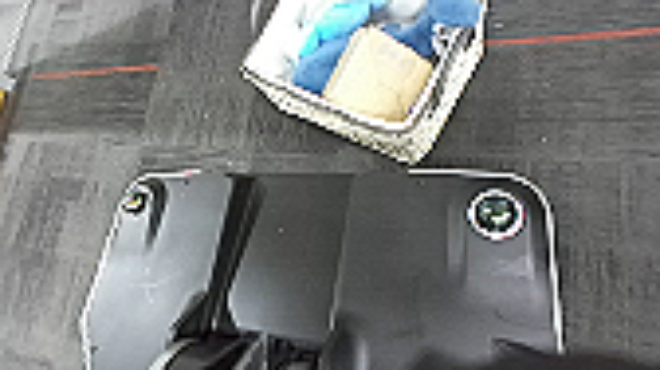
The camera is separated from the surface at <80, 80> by 45.8 inches.
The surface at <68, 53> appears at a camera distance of 48.1 inches.
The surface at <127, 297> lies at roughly 20.7 inches from the camera.
